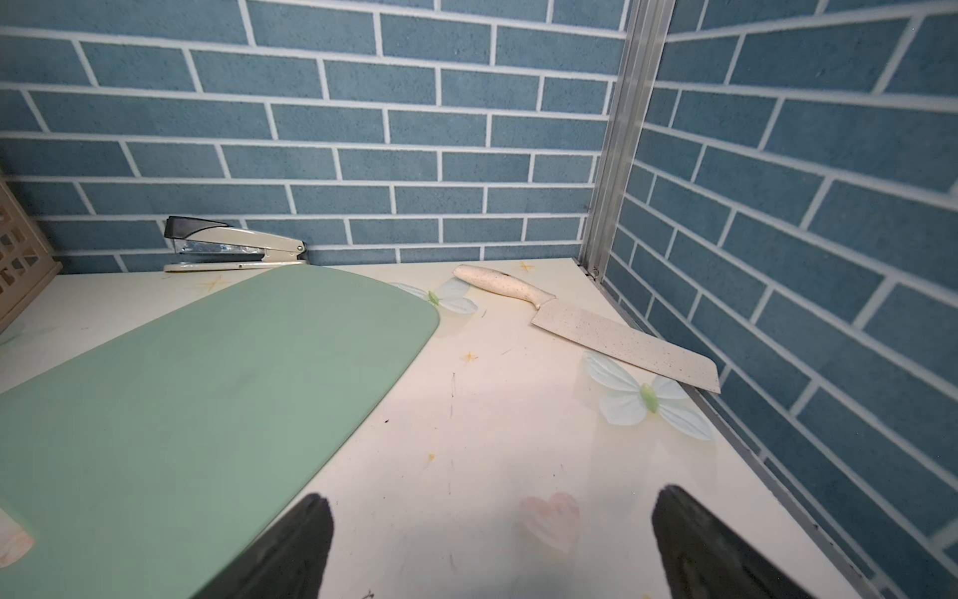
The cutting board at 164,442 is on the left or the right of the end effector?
left

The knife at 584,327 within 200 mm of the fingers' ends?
nope

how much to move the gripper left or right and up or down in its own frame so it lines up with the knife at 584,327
109 mm right, then 99 mm down

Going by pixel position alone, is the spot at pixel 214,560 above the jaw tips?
nope

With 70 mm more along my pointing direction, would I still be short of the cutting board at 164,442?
yep

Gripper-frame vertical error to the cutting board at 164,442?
94 mm down

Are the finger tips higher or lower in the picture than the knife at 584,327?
lower

